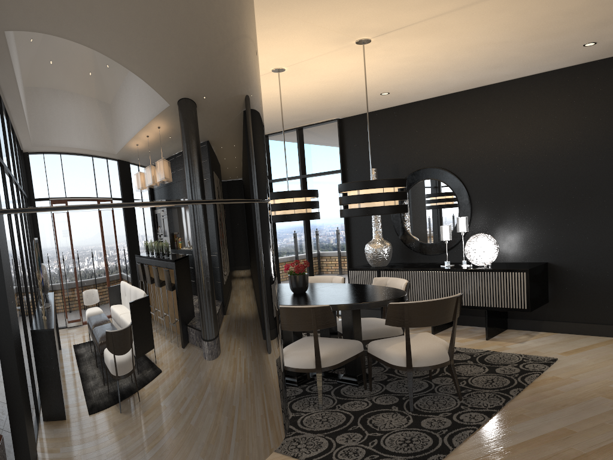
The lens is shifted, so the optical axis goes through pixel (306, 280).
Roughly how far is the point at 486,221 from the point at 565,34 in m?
2.22

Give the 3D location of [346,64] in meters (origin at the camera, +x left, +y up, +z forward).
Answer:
(-0.35, 1.89, 4.61)

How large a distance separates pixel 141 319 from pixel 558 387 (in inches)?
153

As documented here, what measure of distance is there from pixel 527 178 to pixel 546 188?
0.23m

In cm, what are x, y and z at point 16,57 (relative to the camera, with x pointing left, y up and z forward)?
(46, 35, 84)

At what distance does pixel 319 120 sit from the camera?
7.21 meters

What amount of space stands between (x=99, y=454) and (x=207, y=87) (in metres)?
0.72

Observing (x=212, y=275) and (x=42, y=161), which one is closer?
(x=42, y=161)

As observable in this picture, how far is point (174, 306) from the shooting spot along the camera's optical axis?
1006 millimetres

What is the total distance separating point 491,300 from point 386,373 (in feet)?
5.22

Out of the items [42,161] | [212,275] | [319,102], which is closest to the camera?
[42,161]

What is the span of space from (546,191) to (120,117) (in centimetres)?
551

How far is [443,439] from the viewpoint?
3.26 metres

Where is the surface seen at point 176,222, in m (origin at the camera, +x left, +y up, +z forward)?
(0.25, 0.11, 1.00)

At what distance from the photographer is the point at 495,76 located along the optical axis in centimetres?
547

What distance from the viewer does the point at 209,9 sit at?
106 cm

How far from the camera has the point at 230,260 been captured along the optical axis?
111cm

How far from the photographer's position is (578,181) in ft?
17.6

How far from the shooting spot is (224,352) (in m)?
1.10

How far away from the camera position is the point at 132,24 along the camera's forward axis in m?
0.93

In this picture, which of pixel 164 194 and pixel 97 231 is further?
pixel 164 194

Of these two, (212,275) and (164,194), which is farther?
(212,275)

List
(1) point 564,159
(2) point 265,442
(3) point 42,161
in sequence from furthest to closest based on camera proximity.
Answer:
(1) point 564,159
(2) point 265,442
(3) point 42,161
